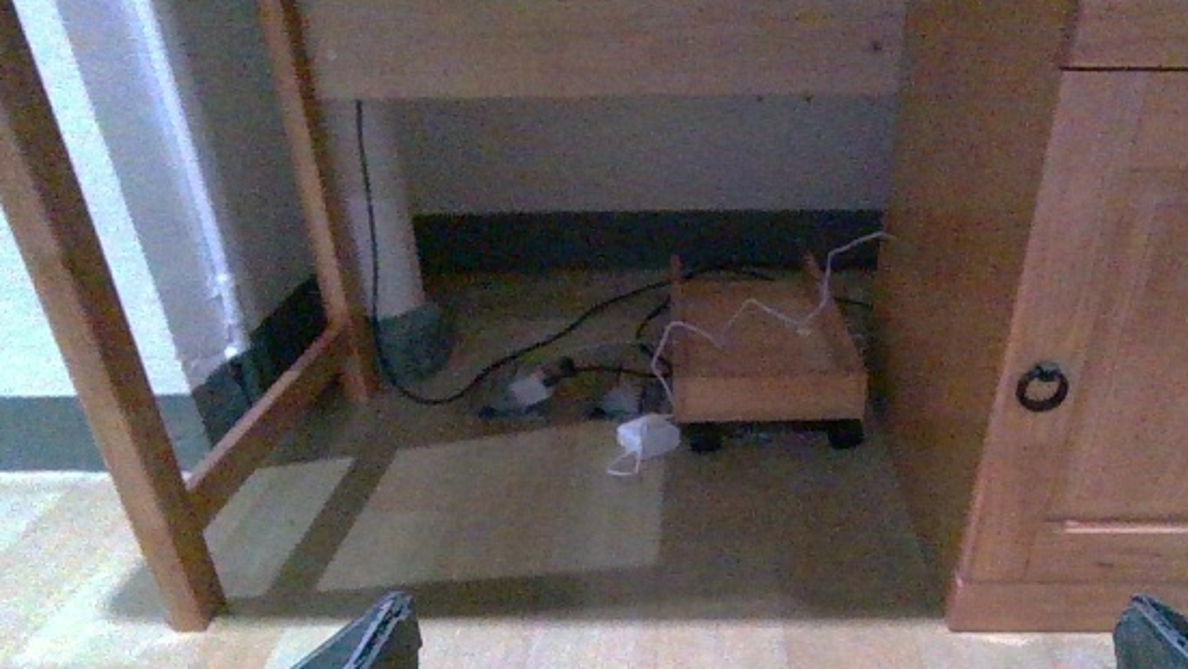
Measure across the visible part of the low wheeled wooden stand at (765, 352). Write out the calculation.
Real span: about 25.6 cm
Edges: (671, 356), (854, 350)
Span in the image = sqrt((854 - 671)^2 + (356 - 350)^2) = 183 px
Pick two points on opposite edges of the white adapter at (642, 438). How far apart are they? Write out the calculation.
Real span: about 8.1 cm
Edges: (619, 446), (676, 427)
Span in the image = sqrt((676 - 619)^2 + (446 - 427)^2) = 60 px
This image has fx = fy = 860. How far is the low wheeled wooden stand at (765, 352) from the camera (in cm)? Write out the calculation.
Distance from the camera = focal length * real span / span in the image = 860 * 25.6 / 183 = 120.3 cm
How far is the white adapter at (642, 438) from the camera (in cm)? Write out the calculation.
Distance from the camera = focal length * real span / span in the image = 860 * 8.1 / 60 = 116.1 cm
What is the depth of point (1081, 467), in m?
0.75
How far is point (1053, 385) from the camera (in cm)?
72.0
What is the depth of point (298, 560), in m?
0.97
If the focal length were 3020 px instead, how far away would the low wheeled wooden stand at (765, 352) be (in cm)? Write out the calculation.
Distance from the camera = focal length * real span / span in the image = 3020 * 25.6 / 183 = 422.5 cm
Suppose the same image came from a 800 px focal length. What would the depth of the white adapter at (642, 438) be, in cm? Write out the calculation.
Distance from the camera = focal length * real span / span in the image = 800 * 8.1 / 60 = 108.0 cm
